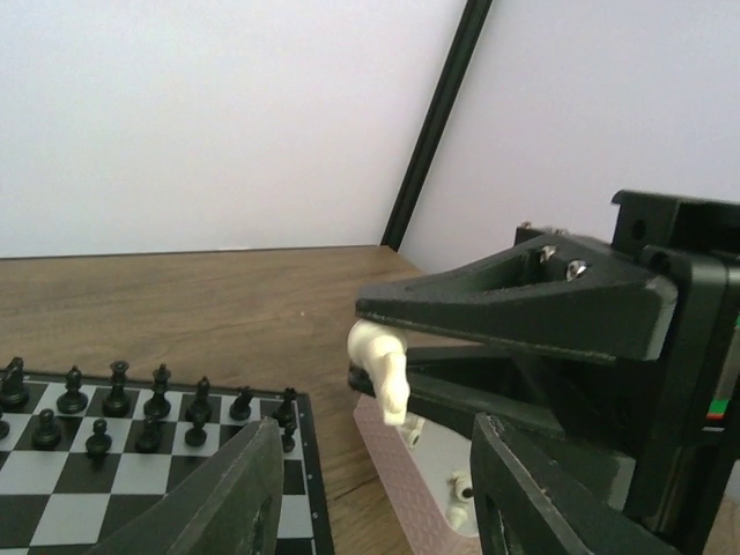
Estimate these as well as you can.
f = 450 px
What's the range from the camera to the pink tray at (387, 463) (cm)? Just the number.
37.1

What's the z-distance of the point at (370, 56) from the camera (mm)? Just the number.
684

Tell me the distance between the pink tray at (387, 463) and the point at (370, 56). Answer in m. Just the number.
0.582

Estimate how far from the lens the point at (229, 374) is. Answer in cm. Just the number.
43.4

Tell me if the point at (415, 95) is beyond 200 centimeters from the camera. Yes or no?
No

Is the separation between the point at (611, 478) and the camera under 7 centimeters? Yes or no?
No

